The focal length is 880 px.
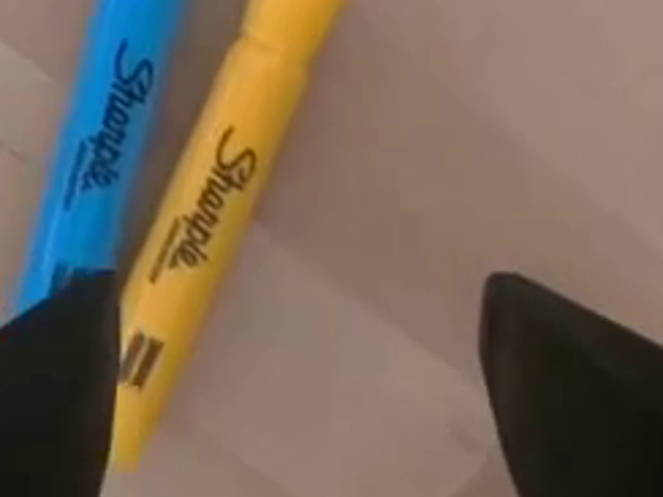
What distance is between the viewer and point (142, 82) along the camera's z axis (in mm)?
159

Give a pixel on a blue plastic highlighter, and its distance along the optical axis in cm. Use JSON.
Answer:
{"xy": [123, 58], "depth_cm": 15.6}

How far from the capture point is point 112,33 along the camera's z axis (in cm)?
15.5

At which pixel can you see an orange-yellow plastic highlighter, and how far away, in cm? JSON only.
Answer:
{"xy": [232, 186], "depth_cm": 16.7}

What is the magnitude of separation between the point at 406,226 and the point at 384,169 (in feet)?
0.044

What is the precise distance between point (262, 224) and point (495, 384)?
8.9cm

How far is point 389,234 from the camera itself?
0.624 ft

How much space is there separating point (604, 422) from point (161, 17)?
0.109 meters

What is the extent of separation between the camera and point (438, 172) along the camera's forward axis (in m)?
0.187

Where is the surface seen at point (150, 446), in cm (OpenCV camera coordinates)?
(-4.1, 4.5, 20.0)

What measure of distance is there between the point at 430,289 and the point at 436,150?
31 mm

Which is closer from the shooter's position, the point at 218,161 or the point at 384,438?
the point at 218,161

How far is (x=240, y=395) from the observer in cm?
19.8

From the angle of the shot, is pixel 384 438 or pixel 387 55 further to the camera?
pixel 384 438

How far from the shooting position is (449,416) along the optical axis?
0.206 m

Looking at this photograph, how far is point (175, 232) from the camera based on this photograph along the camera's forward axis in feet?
0.553

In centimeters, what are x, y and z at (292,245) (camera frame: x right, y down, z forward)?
(-0.9, -0.1, 18.8)

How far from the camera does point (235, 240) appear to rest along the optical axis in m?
0.174
